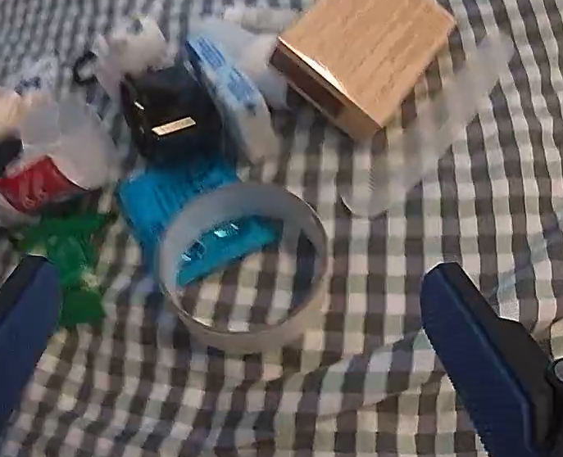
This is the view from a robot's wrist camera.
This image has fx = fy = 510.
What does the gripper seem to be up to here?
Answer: It seems to be reaching toward a cluttered group of small objects, perhaps to pick one up.
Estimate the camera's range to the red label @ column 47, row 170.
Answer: That's 27.1 centimeters.
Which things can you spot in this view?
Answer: I can spot a pale ring, a wood-patterned box, a shiny blue packet, a green wrapper, a black object, a clear strip, a whitish container with a red label, a blue and white item, a checkered cloth and two gripper fingers.
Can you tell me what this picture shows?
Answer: A gripper's two dark blue fingers reach over a checkered cloth scattered with small items, including a pale ring and a wood-patterned box.
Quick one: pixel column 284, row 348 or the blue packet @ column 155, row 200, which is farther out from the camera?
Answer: Probably the blue packet @ column 155, row 200.
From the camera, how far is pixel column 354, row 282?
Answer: 24.2 centimeters or so.
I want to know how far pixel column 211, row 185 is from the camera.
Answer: Close to 28.8 centimeters.
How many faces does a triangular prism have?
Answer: A triangular prism has five faces.
